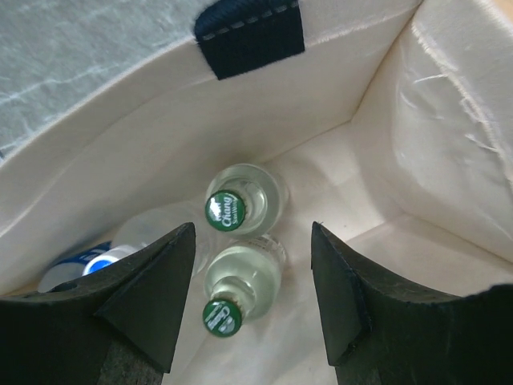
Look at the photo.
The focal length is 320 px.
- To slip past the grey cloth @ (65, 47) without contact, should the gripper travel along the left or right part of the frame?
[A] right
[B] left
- [A]
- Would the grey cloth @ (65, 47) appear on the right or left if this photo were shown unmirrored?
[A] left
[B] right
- [A]
